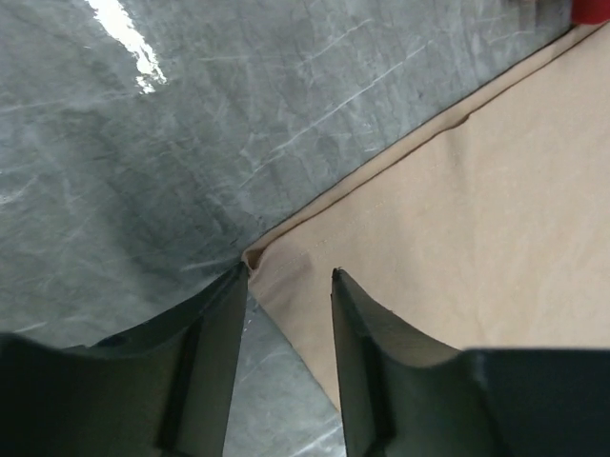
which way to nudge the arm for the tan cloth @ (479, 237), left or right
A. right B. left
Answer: A
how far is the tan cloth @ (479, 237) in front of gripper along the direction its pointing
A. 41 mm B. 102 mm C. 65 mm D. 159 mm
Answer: C
